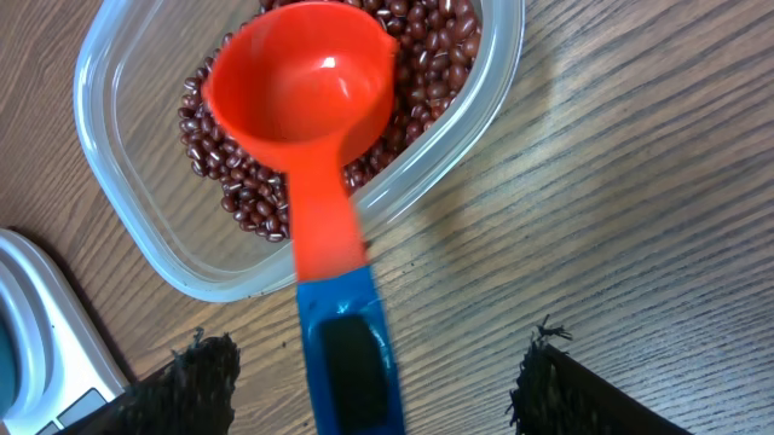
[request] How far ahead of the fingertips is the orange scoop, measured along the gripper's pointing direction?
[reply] ~92 mm
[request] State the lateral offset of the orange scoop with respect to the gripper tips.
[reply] left: 34 mm
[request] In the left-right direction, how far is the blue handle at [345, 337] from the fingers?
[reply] left: 11 mm
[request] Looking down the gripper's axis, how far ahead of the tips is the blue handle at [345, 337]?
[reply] ~12 mm
